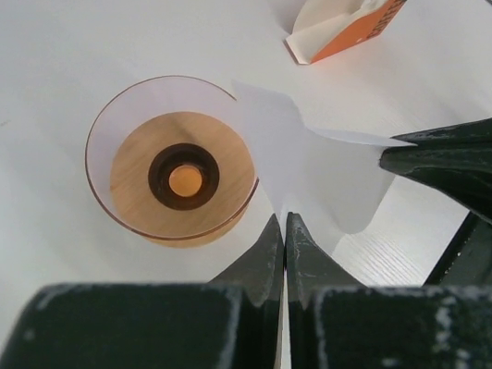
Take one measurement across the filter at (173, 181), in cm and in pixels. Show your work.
Actual size ≈ 13.2 cm
Edge pixels: (145, 81), (191, 245)
Apparent size = √((191 − 145)² + (245 − 81)²) = 170 px
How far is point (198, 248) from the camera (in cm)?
43.0
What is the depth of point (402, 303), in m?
0.033
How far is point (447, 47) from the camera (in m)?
0.574
